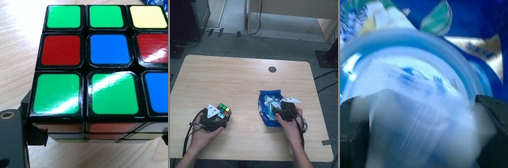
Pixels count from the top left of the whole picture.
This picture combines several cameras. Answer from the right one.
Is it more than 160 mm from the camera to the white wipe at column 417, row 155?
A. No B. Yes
A. No
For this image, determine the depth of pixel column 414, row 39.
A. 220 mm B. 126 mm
B. 126 mm
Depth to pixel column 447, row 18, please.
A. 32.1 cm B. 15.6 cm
B. 15.6 cm
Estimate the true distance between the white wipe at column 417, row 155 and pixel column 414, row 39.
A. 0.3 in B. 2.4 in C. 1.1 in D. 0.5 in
B. 2.4 in
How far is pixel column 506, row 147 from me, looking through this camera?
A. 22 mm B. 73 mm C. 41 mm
B. 73 mm
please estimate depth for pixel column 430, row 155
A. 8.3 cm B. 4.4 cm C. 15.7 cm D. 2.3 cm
A. 8.3 cm
